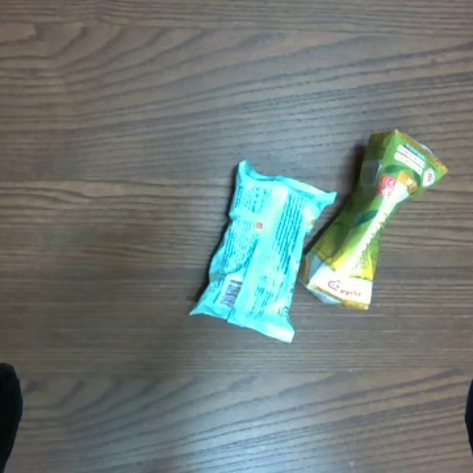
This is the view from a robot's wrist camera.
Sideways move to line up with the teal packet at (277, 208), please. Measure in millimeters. My estimate is 32 millimeters to the right.
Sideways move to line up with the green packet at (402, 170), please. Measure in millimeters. My estimate is 115 millimeters to the right.
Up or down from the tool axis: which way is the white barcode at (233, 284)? You'd move down.
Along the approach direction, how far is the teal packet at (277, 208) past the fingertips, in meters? 0.233 meters or so.
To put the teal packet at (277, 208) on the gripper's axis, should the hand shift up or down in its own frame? Move the gripper down.
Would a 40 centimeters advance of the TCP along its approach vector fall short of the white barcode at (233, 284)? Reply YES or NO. NO
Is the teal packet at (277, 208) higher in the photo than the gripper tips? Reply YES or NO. YES.
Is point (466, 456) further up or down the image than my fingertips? Point (466, 456) is further down in the image.
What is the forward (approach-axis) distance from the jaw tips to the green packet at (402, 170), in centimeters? Roughly 21.4 centimeters.
